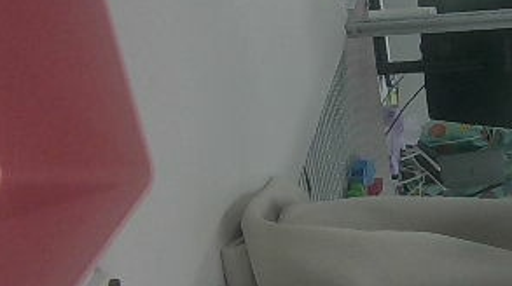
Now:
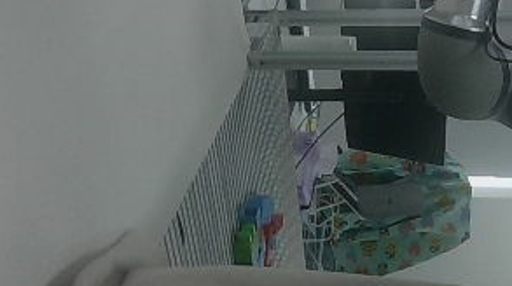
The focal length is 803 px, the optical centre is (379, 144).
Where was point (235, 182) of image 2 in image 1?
[341, 145]
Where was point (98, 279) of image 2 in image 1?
[264, 210]
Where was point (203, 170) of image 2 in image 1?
[320, 129]
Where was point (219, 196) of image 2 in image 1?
[332, 155]
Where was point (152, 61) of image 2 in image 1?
[279, 25]
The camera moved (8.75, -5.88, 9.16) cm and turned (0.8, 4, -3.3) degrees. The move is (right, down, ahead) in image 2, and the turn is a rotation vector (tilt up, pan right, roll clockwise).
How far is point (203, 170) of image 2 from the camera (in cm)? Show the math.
Match in image 1: (320, 129)
Lens distortion: small
With the camera's turn undone = (320, 129) rotated by (-0.8, -4, 3.3) degrees = (264, 135)
Shift in x = 264 − 203 = 61 px
Pixels from centre = 264 − 379 = -115 px
Depth = (focal length × move right − pixels from centre × move ahead) ÷ shift = (803 × 8.75 − (-115) × 9.16) ÷ 61 = (7026.25 − (-1053.4)) ÷ 61 = 8079.65 ÷ 61 = 132.5 cm
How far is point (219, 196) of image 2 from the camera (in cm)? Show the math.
Match in image 1: (332, 155)
Lens distortion: small
With the camera's turn undone = (332, 155) rotated by (-0.8, -4, 3.3) degrees = (275, 162)
Shift in x = 275 − 219 = 56 px
Pixels from centre = 275 − 379 = -104 px
Depth = (focal length × move right − pixels from centre × move ahead) ÷ shift = (803 × 8.75 − (-104) × 9.16) ÷ 56 = (7026.25 − (-952.64)) ÷ 56 = 7978.89 ÷ 56 = 142.5 cm
